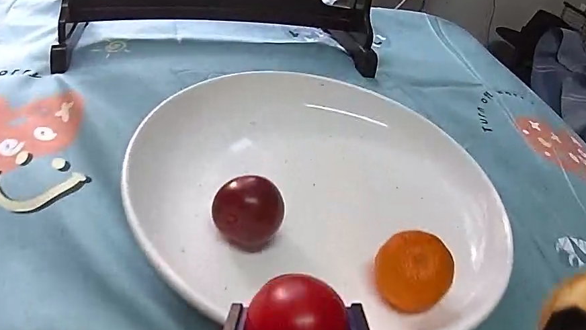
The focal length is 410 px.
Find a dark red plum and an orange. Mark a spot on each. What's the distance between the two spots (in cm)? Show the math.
Dark red plum: at (248, 212), depth ≈ 21.6 cm
Orange: at (414, 271), depth ≈ 21.1 cm
Gap across the image ≈ 9.3 cm
Depth gap = 21.6 - 21.1 = 0.5 cm
Straight-line distance = √(gap across the image² + depth gap²) = √(9.3² + 0.5²) = 9.3 cm
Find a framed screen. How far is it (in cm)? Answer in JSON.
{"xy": [228, 5], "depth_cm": 42.5}
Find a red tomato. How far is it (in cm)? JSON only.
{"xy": [296, 326], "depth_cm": 10.3}
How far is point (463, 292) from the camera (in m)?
0.231
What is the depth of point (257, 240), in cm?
22.5
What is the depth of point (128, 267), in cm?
21.2
